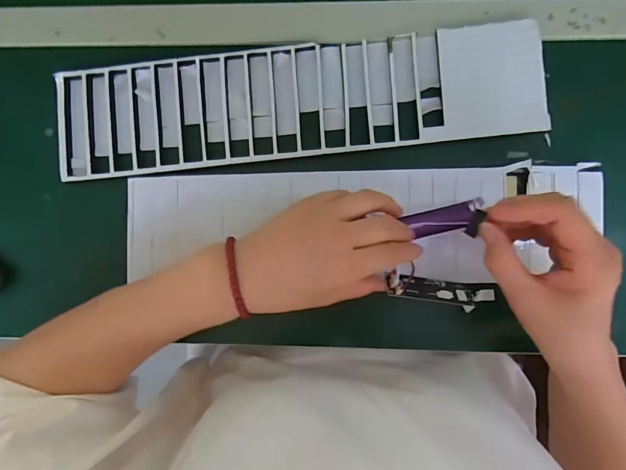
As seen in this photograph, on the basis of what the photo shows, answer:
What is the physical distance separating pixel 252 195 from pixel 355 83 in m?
0.148

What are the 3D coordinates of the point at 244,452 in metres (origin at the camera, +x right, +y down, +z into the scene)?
(-0.043, 0.135, 0.240)

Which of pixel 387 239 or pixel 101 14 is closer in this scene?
pixel 387 239

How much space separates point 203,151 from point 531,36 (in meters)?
0.329

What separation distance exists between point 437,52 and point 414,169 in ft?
0.376

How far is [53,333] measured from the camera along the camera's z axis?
298 millimetres

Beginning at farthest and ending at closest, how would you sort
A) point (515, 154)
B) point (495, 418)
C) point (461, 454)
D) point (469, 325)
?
1. point (469, 325)
2. point (515, 154)
3. point (495, 418)
4. point (461, 454)

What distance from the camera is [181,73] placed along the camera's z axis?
15.18 inches

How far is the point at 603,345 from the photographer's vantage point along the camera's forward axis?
0.890 ft

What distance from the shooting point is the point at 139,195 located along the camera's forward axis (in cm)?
38.3

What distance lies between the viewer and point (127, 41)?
0.405m

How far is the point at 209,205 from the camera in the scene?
37.4 centimetres

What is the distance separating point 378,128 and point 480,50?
11.9 centimetres

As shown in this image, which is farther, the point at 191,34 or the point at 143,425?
the point at 191,34

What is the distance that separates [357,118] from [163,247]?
22.5 cm

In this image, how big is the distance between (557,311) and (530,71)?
0.231 metres

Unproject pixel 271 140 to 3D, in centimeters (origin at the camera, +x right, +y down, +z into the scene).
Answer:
(-4.1, -9.2, 37.8)

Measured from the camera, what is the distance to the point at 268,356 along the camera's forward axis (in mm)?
374

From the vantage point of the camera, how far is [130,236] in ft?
1.247

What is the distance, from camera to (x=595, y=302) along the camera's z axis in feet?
0.831

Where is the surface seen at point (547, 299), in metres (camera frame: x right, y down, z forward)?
(0.159, 0.043, 0.263)

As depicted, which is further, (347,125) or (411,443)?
(347,125)

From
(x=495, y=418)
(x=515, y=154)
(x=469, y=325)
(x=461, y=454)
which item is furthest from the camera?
(x=469, y=325)
